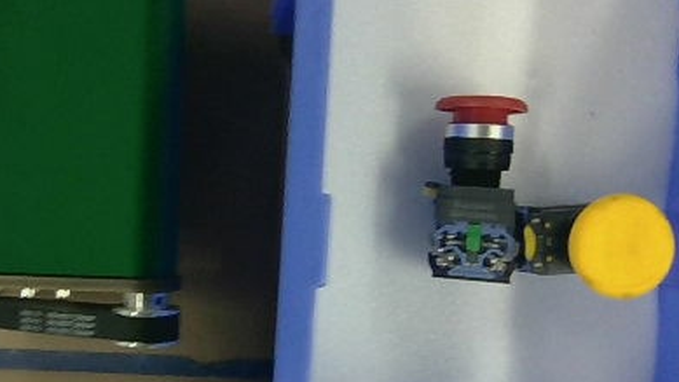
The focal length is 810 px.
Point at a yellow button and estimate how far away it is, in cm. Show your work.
Position in the image: (622, 239)
Endpoints: (569, 245), (674, 245)
Apparent size = 674 - 569 = 105 px
Actual size ≈ 3.8 cm
Distance from the camera = focal length * actual size / apparent size = 810 * 3.8 / 105 = 29.3 cm
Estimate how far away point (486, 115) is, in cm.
33.6
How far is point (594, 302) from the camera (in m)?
0.375
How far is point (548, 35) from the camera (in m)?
0.368
